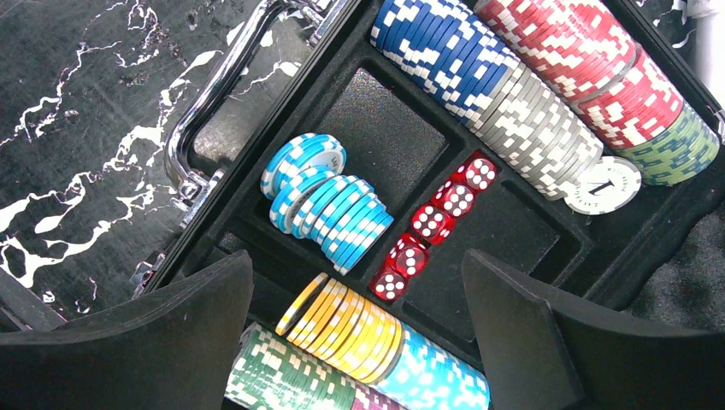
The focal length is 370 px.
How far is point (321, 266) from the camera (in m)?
0.195
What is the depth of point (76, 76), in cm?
18.0
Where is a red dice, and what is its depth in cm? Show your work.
Pixel: (433, 224)
Endpoints: (415, 212), (448, 235)
Apparent size = √((448 − 415)² + (235 − 212)²) = 40 px
Actual size ≈ 2.2 cm
Depth = focal length × actual size / apparent size = 370 × 2.2 / 40 = 20.4 cm
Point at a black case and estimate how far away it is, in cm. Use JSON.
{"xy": [350, 97], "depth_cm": 19.4}
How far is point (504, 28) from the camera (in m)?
0.173
